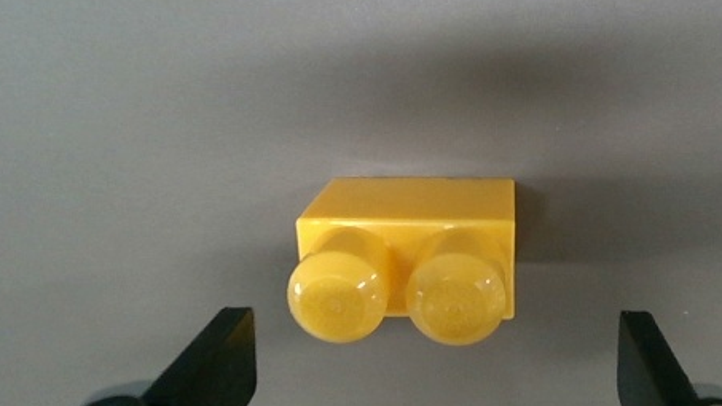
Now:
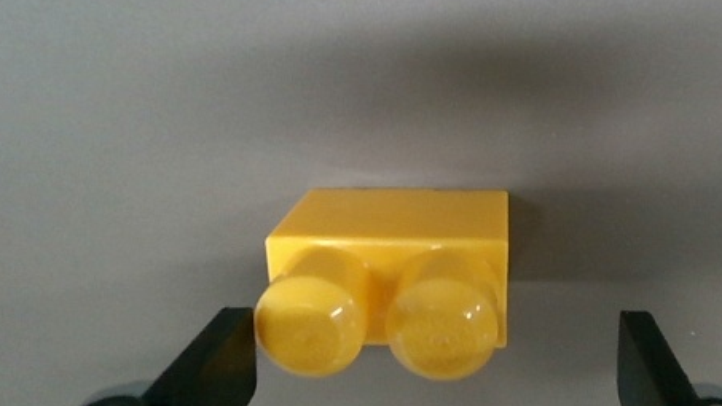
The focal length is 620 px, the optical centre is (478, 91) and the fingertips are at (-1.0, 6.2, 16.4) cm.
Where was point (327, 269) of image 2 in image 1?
[352, 247]
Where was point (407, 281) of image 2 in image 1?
[424, 257]
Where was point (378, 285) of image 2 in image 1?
[398, 261]
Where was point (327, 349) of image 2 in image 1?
[353, 317]
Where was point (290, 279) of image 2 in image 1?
[320, 255]
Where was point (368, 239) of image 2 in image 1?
[388, 221]
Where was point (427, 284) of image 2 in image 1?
[442, 258]
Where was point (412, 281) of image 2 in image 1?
[428, 256]
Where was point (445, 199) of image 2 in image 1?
[457, 186]
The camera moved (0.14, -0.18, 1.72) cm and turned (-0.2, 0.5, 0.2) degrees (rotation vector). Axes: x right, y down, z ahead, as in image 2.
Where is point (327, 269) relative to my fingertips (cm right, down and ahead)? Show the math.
Match in image 1: (352, 247)
Lens distortion: small
Without the rotation = (352, 247) rotated by (0.2, -0.5, -0.2) degrees = (347, 245)
Parallax in y = 245 - 269 = -24 px
Pixels from centre = 245 - 91 = 154 px
Depth = (focal length × move down - pixels from centre × move ahead) / parallax = (620 × (-0.18) - 154 × 1.72) / (-24) = (-111.6 - 264.88) / (-24) = -376.48 / (-24) = 15.7 cm
Right of the camera = (x - centre x) × depth / focal length = (327 - 478) × 15.7 / 620 = -3.8 cm
Down from the camera = (y - centre y) × depth / focal length = (269 - 91) × 15.7 / 620 = 4.5 cm
From the fingertips = (right, down, depth) - fingertips = (-3.8, 4.5, 15.7) - (-1.0, 6.2, 16.4) = (-2.8, -1.7, -0.7) cm
If I closed now, would that point be between the fingertips? maybe
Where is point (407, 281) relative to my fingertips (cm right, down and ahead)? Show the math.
Match in image 1: (424, 257)
Lens distortion: small
Without the rotation = (424, 257) rotated by (0.2, -0.5, -0.2) degrees = (419, 255)
Parallax in y = 255 - 281 = -26 px
Pixels from centre = 255 - 91 = 164 px
Depth = (focal length × move down - pixels from centre × move ahead) / parallax = (620 × (-0.18) - 164 × 1.72) / (-26) = (-111.6 - 282.08) / (-26) = -393.68 / (-26) = 15.1 cm
Right of the camera = (x - centre x) × depth / focal length = (407 - 478) × 15.1 / 620 = -1.7 cm
Down from the camera = (y - centre y) × depth / focal length = (281 - 91) × 15.1 / 620 = 4.6 cm
From the fingertips = (right, down, depth) - fingertips = (-1.7, 4.6, 15.1) - (-1.0, 6.2, 16.4) = (-0.7, -1.6, -1.3) cm
If I closed now, would that point be between the fingertips? maybe
